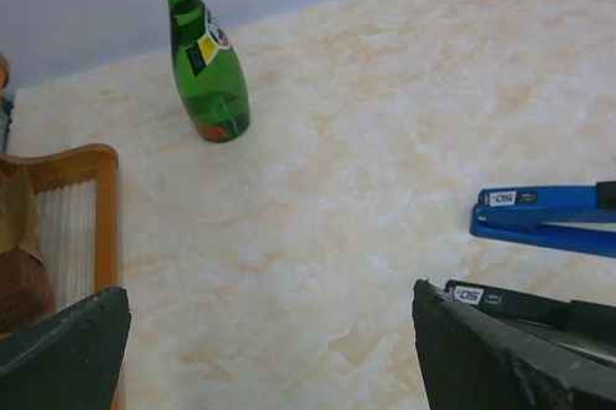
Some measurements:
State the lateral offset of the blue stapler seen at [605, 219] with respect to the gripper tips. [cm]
25.4 to the right
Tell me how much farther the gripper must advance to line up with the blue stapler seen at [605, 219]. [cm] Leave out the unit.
16.3
